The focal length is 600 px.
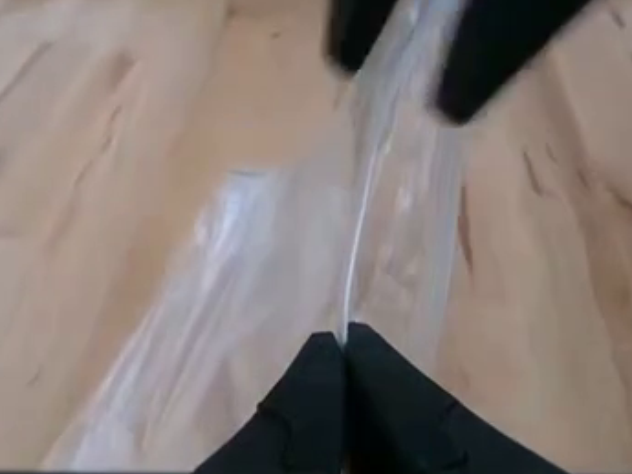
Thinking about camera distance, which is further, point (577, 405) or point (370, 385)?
point (577, 405)

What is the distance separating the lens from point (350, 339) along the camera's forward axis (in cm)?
10.1

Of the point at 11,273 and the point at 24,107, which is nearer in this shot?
the point at 11,273

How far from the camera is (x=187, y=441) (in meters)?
0.211

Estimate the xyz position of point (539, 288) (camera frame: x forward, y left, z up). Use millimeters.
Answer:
(258, -95, -22)

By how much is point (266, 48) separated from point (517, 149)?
187 mm

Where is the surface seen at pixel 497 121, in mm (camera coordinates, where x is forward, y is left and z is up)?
(346, -103, 66)

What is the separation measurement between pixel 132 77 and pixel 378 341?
0.347 meters

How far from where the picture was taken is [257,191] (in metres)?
0.309

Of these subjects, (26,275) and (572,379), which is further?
(26,275)

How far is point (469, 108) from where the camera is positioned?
0.105 meters

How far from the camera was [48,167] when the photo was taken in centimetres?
33.0

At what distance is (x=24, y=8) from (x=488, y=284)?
436 mm

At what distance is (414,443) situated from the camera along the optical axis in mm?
65

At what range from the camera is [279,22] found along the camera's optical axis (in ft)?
1.456

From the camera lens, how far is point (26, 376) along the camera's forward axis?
233mm

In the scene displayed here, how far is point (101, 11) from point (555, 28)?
45.1cm
